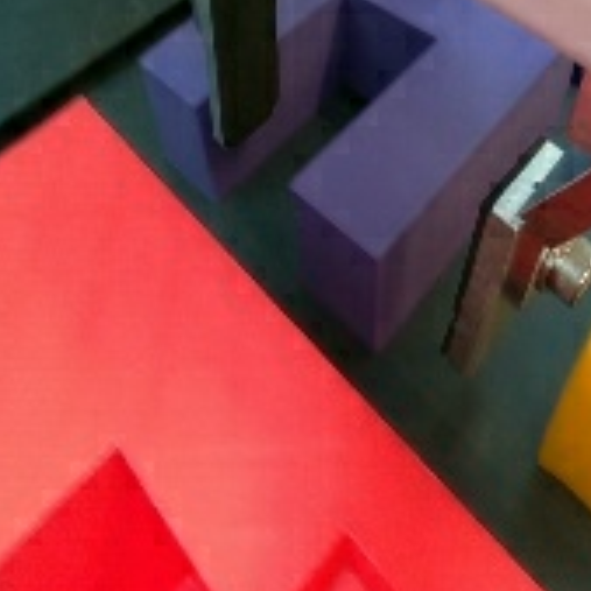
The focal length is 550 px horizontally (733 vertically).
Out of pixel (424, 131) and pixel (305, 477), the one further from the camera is pixel (424, 131).
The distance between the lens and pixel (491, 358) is fifteen centimetres.
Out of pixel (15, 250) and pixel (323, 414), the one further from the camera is pixel (15, 250).
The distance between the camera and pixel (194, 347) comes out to nine centimetres.
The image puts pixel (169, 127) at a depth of eighteen centimetres.
